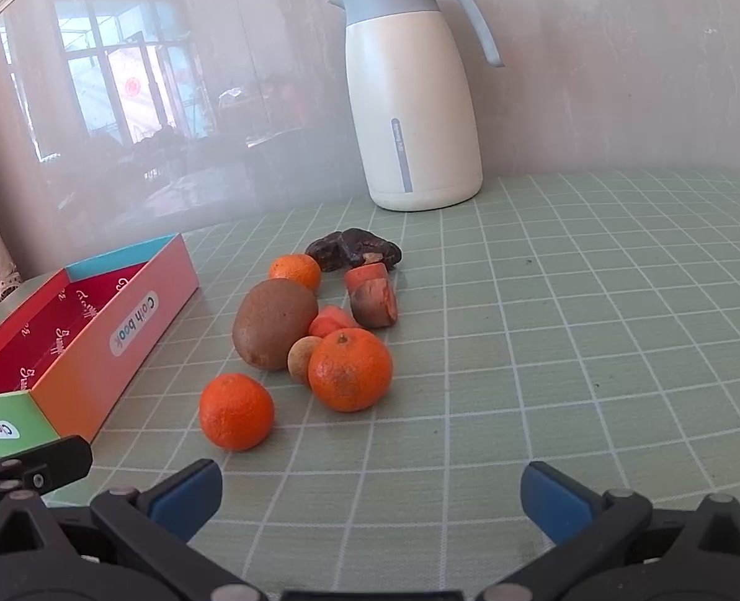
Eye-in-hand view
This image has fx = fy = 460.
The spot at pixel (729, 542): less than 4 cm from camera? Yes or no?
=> No
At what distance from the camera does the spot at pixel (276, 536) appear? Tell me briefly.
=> Close to 16.6 cm.
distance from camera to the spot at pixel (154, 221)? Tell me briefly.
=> 66.1 cm, roughly.
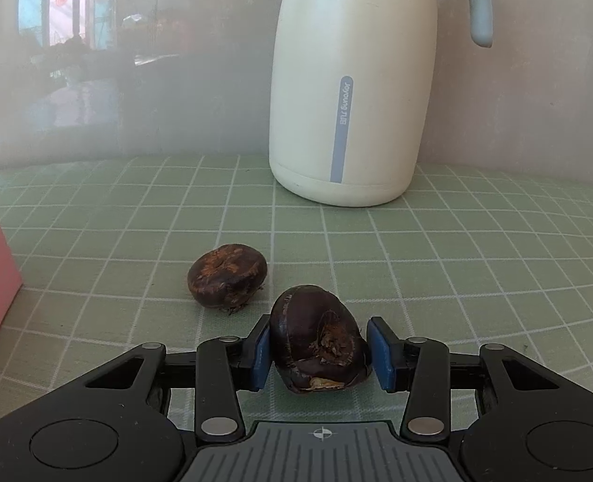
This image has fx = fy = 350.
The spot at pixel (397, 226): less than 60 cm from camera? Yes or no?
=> Yes
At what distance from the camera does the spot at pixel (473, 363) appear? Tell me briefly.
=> Close to 8.8 cm.
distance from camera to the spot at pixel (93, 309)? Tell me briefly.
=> 17.2 cm, roughly.
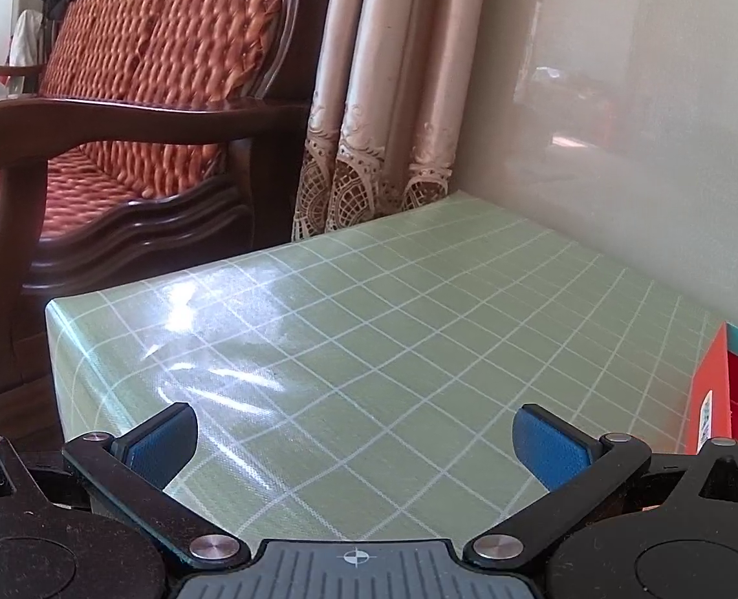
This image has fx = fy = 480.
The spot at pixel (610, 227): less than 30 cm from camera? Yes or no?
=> No
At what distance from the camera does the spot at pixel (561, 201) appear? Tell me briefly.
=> Close to 59.7 cm.
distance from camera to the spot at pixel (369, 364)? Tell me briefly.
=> 28.4 cm, roughly.
